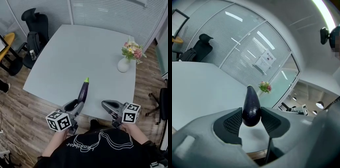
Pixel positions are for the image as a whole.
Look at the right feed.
camera depth of the eggplant at pixel [250, 108] (mm) ... 101
the surface at [211, 85] camera depth (mm) ... 341
the surface at [235, 88] camera distance (mm) ... 632
